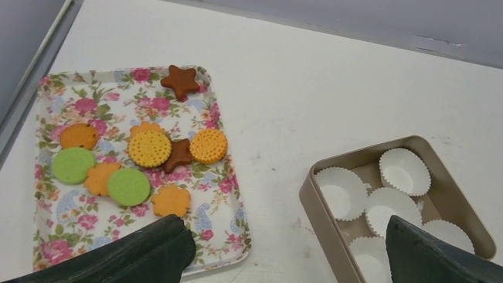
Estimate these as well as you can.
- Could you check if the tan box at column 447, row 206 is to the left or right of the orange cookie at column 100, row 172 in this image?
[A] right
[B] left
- A
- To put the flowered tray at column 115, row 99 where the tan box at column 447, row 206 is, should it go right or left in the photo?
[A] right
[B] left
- A
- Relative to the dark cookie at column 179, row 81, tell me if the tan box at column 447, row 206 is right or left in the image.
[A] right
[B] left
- A
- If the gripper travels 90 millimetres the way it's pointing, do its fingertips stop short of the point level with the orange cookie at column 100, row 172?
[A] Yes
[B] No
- A
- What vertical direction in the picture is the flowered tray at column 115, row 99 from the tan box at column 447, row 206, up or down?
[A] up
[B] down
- A
